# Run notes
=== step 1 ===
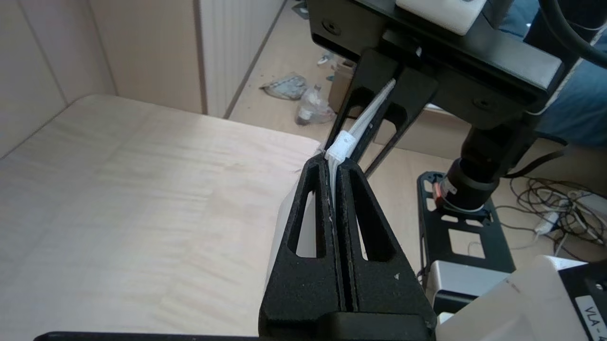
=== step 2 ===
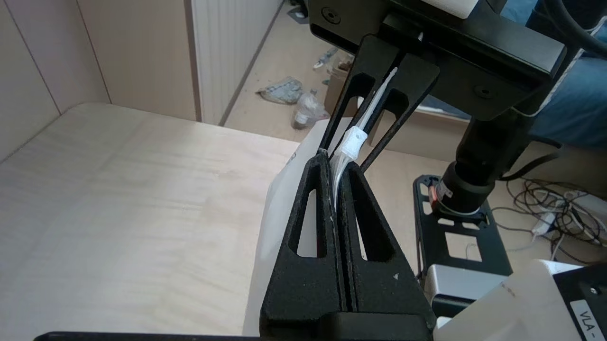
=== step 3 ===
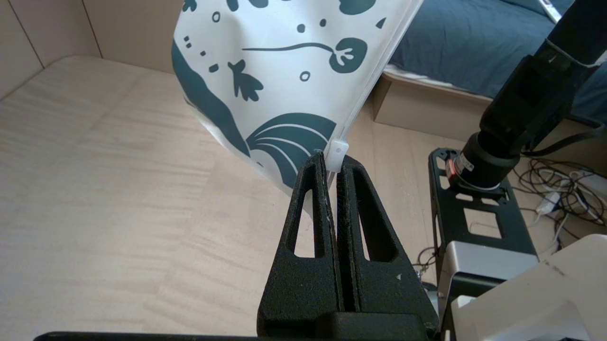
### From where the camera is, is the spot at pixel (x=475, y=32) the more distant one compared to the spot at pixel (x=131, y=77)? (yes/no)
Yes

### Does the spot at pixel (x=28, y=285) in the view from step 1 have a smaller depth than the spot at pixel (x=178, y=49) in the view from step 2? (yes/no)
Yes

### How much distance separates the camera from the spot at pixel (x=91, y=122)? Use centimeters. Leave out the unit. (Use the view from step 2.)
39.0

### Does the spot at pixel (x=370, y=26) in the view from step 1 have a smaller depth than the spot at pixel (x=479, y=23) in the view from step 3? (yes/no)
Yes

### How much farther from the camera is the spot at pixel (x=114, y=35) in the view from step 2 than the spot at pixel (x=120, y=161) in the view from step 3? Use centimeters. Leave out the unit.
8.0

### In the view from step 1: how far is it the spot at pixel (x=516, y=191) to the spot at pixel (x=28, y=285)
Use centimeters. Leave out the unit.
181.9

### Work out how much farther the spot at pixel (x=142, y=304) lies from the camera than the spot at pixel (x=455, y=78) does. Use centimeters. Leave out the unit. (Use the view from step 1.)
10.2

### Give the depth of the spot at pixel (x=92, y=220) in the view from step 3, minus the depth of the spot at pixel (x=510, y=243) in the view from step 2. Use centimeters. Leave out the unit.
-109.5

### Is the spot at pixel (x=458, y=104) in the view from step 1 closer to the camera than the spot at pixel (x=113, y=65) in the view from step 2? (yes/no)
Yes

